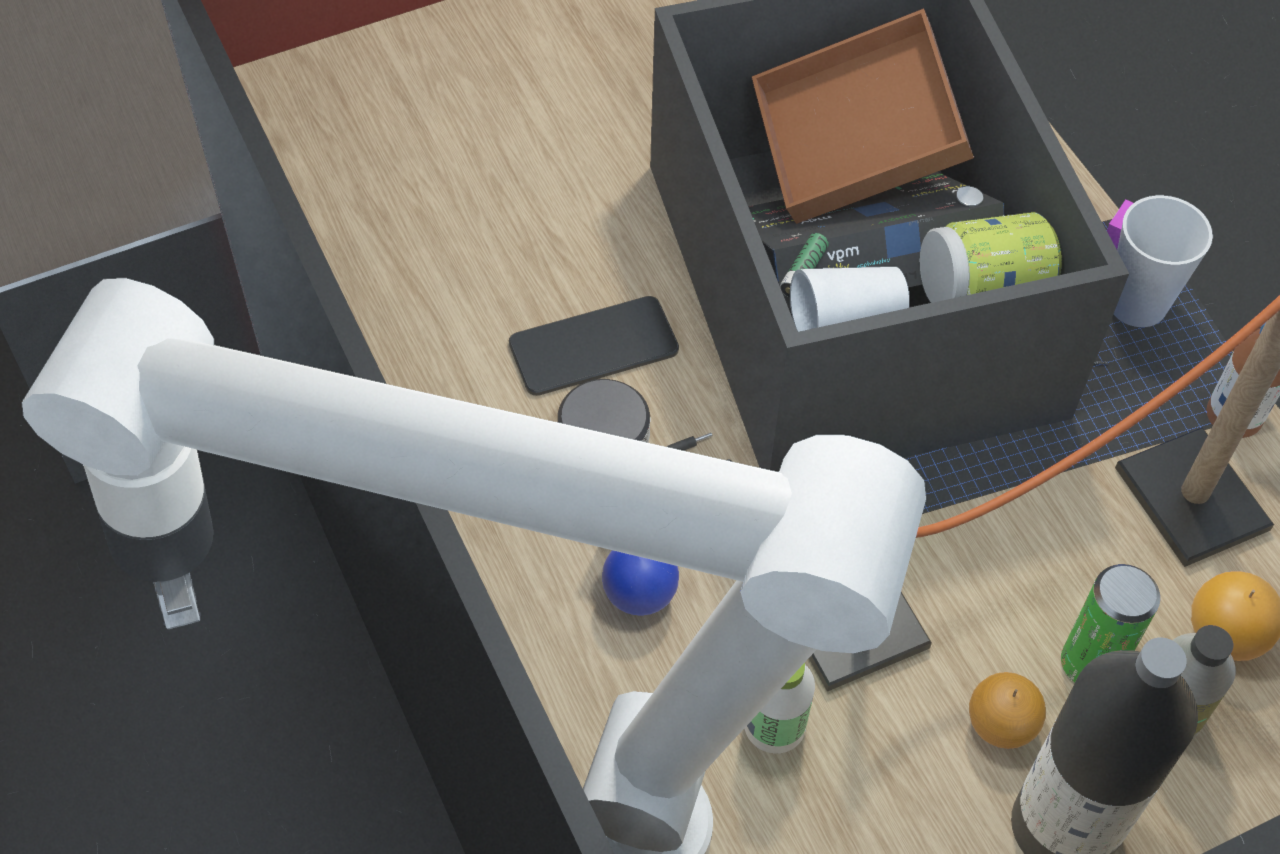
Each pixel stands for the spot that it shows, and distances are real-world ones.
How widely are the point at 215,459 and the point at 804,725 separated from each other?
50.65 inches

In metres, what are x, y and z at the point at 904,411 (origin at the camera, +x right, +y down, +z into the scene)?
(0.234, -0.014, 1.583)

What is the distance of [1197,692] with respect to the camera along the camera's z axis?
1.421 meters

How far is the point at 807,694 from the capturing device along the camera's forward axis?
142.8 cm

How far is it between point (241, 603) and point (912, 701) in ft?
3.790

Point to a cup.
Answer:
(845, 294)

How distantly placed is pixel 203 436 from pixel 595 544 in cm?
24.5

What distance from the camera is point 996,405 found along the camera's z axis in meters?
1.619

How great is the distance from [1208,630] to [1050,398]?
301 mm

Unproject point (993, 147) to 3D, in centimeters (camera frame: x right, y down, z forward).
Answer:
(33.3, -26.4, 168.9)

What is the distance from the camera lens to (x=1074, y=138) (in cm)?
286.4

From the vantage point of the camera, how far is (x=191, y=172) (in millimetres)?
2231

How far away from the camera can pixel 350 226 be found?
1794 mm

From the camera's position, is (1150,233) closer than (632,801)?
No

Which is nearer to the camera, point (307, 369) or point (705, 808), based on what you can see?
point (307, 369)

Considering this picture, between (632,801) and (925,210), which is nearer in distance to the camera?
(632,801)

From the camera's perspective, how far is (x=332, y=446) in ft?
3.386

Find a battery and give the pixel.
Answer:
(806, 259)

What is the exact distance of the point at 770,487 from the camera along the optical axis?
3.210ft
